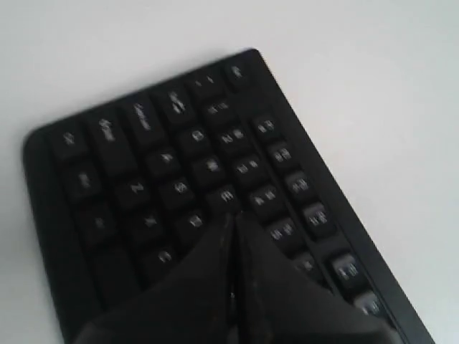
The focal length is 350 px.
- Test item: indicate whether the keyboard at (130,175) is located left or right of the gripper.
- Left
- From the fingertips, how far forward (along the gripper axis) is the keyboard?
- 6.0 cm
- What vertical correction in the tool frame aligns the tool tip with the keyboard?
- Up: 0.5 cm
